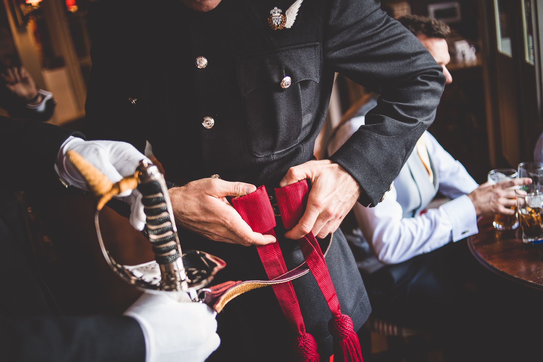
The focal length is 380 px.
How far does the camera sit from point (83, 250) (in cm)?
276

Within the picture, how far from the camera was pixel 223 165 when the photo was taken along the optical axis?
876 mm

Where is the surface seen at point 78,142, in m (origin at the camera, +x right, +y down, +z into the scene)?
(-0.40, -0.08, 0.79)

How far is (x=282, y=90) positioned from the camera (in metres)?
0.84

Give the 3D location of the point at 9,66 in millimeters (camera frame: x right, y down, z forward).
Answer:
(-2207, -968, 3174)

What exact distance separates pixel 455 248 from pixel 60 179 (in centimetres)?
158

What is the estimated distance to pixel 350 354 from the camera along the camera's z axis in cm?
83

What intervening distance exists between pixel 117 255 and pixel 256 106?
7.48ft

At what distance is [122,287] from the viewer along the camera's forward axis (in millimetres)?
2791

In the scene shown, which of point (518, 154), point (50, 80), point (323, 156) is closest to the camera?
point (323, 156)

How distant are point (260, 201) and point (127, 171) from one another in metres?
0.26

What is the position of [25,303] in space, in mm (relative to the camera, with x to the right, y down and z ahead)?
(-509, 254, 782)

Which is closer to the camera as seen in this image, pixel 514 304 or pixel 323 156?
pixel 514 304

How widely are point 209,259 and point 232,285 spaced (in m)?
0.08

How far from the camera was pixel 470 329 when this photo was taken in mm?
1356

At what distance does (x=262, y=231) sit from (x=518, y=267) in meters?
0.82

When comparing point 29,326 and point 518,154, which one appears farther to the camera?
point 518,154

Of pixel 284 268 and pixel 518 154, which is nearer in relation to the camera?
pixel 284 268

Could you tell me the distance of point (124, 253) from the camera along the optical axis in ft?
8.95

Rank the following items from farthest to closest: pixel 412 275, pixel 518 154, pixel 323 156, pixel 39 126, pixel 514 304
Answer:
pixel 518 154 → pixel 323 156 → pixel 412 275 → pixel 514 304 → pixel 39 126

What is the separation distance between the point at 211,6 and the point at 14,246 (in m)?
0.64

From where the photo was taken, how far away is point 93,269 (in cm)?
279

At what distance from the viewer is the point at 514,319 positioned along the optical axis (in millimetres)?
1315
